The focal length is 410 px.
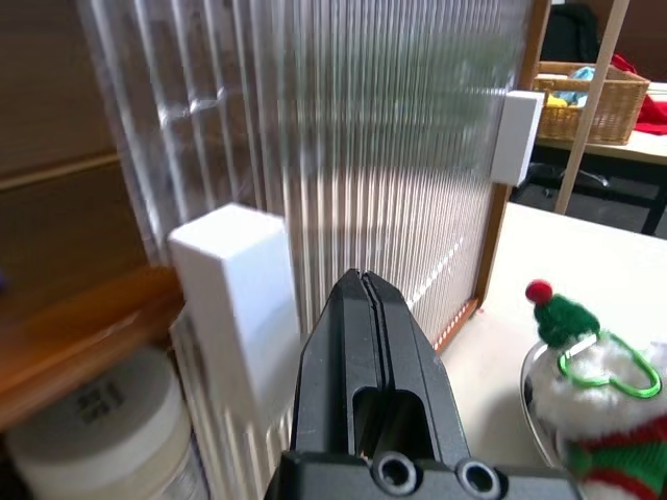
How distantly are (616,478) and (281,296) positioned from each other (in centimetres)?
21.4

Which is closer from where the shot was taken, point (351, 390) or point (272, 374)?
point (351, 390)

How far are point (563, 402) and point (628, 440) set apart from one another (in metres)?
0.031

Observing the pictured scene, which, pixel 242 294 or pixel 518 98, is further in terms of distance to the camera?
pixel 518 98

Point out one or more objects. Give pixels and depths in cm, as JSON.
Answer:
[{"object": "wicker basket", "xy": [584, 100], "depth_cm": 87.0}]

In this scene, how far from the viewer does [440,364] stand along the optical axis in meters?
0.073

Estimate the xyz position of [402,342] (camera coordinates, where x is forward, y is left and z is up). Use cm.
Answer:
(7.6, -1.3, -1.7)

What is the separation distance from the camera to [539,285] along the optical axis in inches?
9.54

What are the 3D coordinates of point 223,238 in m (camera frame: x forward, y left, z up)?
(0.079, 0.021, 0.003)

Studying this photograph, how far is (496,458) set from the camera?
0.753 feet

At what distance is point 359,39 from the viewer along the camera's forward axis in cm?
11.8

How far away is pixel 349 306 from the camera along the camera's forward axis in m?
0.084

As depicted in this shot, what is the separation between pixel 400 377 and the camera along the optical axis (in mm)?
69

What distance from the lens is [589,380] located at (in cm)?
20.7

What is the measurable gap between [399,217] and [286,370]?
107 mm

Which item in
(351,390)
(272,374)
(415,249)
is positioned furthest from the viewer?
(415,249)

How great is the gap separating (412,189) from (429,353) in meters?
0.126

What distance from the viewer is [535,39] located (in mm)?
247
